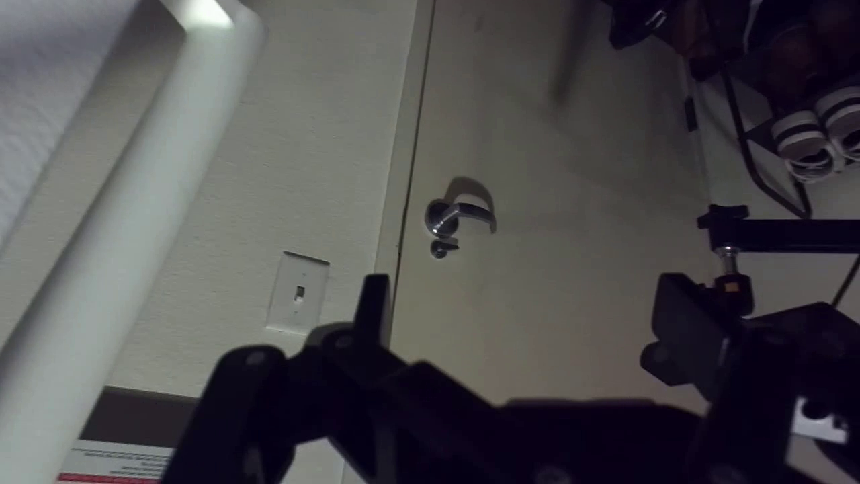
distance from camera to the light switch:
76 cm.
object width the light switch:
8 cm.
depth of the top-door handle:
93 cm.
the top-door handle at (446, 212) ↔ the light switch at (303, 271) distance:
30 cm.
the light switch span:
12 cm.
